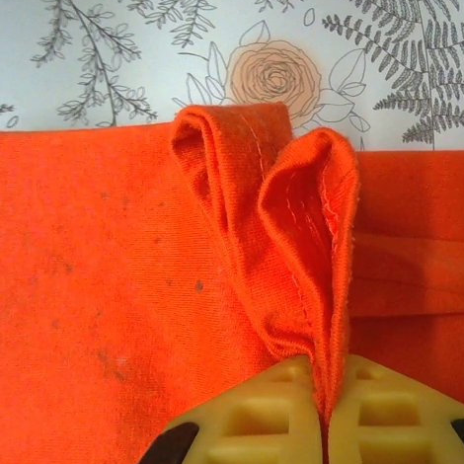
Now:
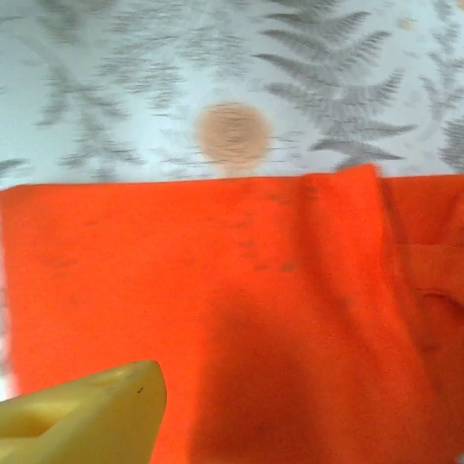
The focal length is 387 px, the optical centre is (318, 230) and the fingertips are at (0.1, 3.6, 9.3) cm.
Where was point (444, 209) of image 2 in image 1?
out of view
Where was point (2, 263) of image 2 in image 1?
out of view
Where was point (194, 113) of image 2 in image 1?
[228, 52]
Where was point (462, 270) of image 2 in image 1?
out of view
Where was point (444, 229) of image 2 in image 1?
out of view
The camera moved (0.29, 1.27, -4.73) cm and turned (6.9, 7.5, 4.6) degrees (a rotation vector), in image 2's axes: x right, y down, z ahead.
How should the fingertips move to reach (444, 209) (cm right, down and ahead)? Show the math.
Match in image 1: out of view, so can't triangulate
Depth ≈ 24.2 cm
Right of the camera = (x - centre x) * depth / focal length = (444 - 318) * 24.2 / 387 = 7.9 cm
Down from the camera = (y - centre y) * depth / focal length = (209 - 230) * 24.2 / 387 = -1.3 cm
Offset = (right, down, depth) - fingertips = (7.9, -1.3, 24.2) - (0.1, 3.6, 9.3) = (7.8, -4.9, 14.9) cm
Would the fingertips close on that exact spot? no
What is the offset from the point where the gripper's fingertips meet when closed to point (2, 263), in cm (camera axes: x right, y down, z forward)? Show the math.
Match in image 1: out of view, so can't triangulate
Depth ≈ 15.3 cm
Right of the camera ≈ -12.7 cm
Down from the camera ≈ 1.3 cm
Offset = (right, down, depth) - fingertips = (-12.7, 1.3, 15.3) - (0.1, 3.6, 9.3) = (-12.8, -2.3, 6.0) cm
Would the fingertips close on that exact spot? no
